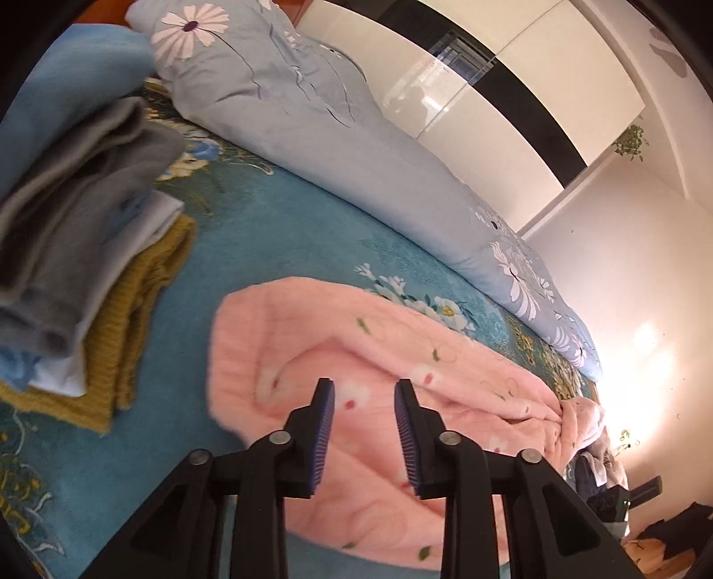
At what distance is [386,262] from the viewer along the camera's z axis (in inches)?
16.19

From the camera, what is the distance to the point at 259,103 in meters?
0.36

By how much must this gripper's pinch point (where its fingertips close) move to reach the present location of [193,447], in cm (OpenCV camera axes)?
(-10.9, 5.3, 0.8)

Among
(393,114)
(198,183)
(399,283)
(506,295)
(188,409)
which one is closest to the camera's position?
(188,409)

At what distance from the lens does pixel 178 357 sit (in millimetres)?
167

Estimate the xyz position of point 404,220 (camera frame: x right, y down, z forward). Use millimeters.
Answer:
(78, -168, 468)

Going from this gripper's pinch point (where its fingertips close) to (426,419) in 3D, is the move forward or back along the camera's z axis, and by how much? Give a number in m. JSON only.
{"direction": "back", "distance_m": 0.043}

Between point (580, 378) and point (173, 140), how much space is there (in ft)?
4.10

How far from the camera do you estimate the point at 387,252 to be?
429 mm

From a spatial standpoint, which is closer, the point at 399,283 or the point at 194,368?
the point at 194,368

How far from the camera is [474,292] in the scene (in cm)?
53.9

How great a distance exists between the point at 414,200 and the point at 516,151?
4.895ft

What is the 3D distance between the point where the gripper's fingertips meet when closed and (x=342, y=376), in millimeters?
56

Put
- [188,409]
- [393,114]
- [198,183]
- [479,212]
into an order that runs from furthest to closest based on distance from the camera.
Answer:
[393,114] → [479,212] → [198,183] → [188,409]

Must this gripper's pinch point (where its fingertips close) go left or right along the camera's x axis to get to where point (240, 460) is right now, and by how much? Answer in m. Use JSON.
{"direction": "left", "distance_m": 0.037}

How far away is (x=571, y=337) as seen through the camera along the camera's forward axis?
2.429 feet

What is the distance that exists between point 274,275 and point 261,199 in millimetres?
135

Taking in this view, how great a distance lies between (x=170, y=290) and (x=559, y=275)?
326.9cm

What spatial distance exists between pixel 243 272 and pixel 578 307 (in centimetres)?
289.8

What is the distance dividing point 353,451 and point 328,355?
0.227 feet

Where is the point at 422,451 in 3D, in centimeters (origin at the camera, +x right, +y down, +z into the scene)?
(1.8, 4.1, 7.2)

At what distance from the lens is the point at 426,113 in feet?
4.16

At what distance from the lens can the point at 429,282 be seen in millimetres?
452

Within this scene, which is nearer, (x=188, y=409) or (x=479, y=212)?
(x=188, y=409)

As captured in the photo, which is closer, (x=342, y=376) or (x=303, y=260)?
(x=342, y=376)

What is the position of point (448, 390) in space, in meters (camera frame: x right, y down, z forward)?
(0.079, 0.069, 0.230)

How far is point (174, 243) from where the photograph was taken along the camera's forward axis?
0.17 meters
